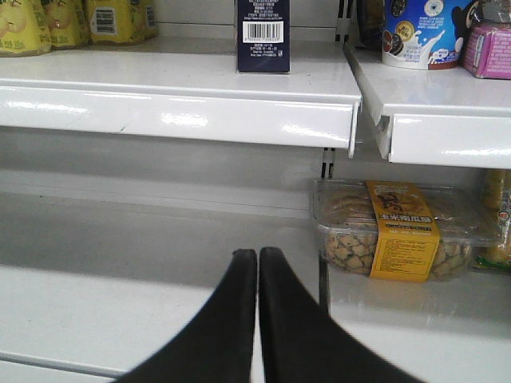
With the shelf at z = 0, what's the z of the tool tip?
0.282 m
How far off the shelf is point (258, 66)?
0.306 m
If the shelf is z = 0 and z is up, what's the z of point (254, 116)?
0.286 m
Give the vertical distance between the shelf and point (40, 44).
0.312 m
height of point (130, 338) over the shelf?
0.000 m
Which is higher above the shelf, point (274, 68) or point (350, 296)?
point (274, 68)
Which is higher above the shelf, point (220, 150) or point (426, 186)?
point (220, 150)
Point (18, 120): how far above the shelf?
0.275 m
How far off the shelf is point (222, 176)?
0.072 m
